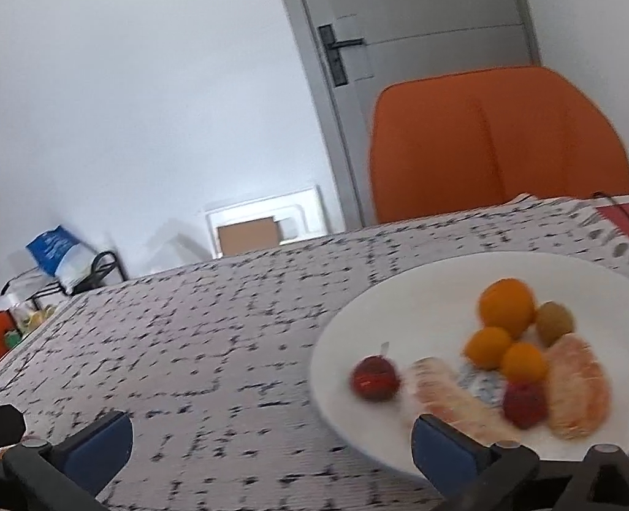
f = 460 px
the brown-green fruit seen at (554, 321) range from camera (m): 0.24
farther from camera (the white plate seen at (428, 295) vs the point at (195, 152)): point at (195, 152)
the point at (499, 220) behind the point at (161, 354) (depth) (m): 0.10
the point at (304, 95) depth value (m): 1.63
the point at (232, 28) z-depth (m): 1.55
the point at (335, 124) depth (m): 1.65
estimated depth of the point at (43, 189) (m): 1.85
